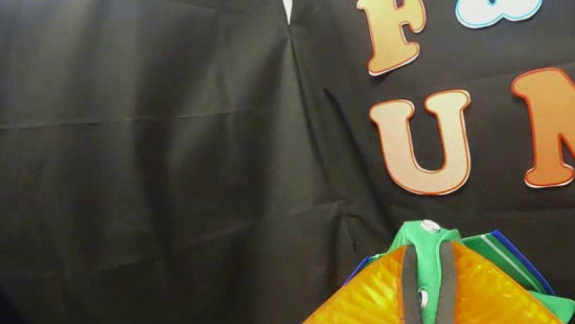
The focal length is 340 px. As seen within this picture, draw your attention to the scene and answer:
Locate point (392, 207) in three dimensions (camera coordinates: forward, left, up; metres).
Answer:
(1.089, -0.336, -0.177)

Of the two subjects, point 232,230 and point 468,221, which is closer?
point 468,221

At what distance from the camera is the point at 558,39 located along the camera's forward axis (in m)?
0.558

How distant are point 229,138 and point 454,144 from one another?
26.63 inches

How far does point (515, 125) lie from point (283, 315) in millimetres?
993

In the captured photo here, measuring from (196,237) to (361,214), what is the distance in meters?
0.579

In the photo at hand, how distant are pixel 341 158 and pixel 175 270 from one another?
0.715 m

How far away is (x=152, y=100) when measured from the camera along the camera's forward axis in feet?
3.074

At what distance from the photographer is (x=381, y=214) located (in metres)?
1.156

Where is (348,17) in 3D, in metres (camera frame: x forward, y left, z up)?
(1.094, -0.187, 0.579)

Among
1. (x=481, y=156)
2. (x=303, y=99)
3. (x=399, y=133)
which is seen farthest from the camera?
(x=303, y=99)

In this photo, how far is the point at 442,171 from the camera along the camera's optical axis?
2.913ft

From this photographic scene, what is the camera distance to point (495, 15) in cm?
68.1

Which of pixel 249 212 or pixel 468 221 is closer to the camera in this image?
pixel 468 221

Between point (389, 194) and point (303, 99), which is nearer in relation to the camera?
point (389, 194)

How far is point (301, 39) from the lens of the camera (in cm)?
129.2

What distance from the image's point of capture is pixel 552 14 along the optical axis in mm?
557

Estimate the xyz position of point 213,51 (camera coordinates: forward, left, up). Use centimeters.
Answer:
(110.5, 27.5, 40.2)

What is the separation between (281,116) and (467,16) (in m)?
0.720

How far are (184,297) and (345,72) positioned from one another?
0.985m

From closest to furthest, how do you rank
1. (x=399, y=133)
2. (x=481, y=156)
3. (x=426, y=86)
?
(x=481, y=156)
(x=426, y=86)
(x=399, y=133)

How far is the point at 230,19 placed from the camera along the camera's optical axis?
1170 mm

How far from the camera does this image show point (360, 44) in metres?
1.062
